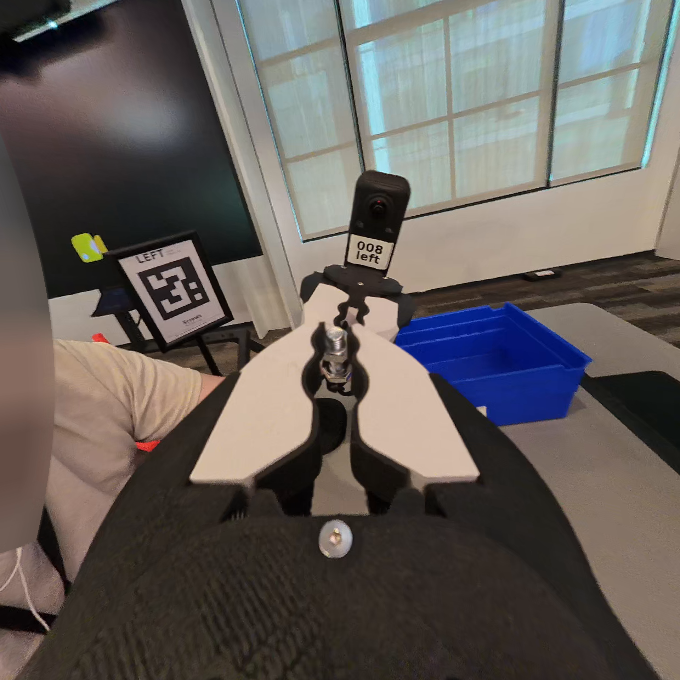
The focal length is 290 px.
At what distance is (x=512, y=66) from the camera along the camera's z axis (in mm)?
2177

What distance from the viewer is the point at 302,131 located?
246.7 centimetres

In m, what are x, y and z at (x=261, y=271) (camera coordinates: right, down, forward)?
(-0.743, -0.646, 2.689)

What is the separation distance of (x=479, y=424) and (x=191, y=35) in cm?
163.0

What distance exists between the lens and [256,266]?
8.713 ft

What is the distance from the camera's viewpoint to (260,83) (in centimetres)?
233.9

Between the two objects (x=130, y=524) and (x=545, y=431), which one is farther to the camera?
(x=545, y=431)

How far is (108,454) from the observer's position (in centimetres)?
35.7

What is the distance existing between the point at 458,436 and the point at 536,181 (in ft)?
10.720

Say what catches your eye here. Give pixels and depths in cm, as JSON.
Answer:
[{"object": "blue bin", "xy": [515, 390], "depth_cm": 37.4}, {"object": "nut", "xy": [333, 373], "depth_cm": 16.0}, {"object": "bolt", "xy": [335, 336], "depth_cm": 14.5}]

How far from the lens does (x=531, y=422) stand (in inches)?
16.12

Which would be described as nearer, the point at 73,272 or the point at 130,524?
the point at 130,524

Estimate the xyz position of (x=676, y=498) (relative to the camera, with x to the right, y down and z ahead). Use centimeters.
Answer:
(34.3, 16.2, 29.1)

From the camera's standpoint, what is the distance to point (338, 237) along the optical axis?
274.9cm

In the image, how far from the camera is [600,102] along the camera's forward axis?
222.5 centimetres

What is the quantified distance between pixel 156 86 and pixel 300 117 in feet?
5.285

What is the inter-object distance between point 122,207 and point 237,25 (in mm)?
1923
